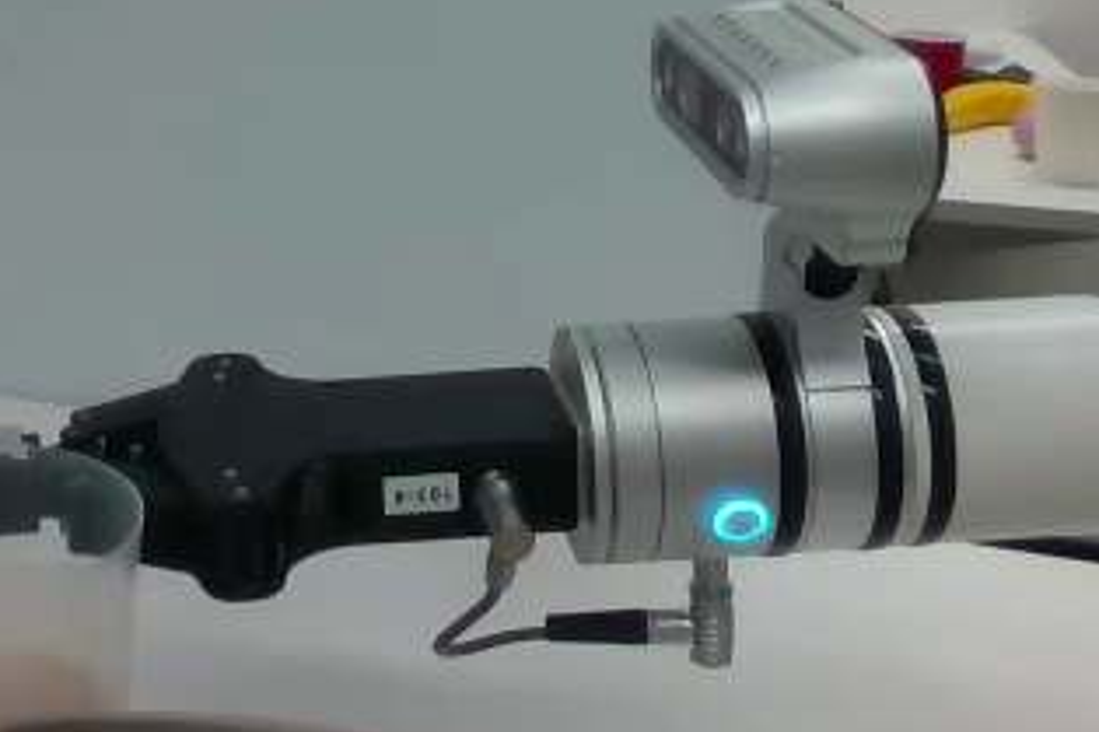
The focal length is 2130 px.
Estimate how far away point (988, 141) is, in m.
1.950
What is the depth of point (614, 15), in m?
0.813
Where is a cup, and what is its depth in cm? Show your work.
Position in the image: (1076, 110)
Edge pixels: (1081, 78), (1081, 183)
Apparent size = 183 - 78 = 105 px
Real size ≈ 8.9 cm
Depth = focal length · real size / apparent size = 2130 · 8.9 / 105 = 180.5 cm
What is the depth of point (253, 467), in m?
0.534
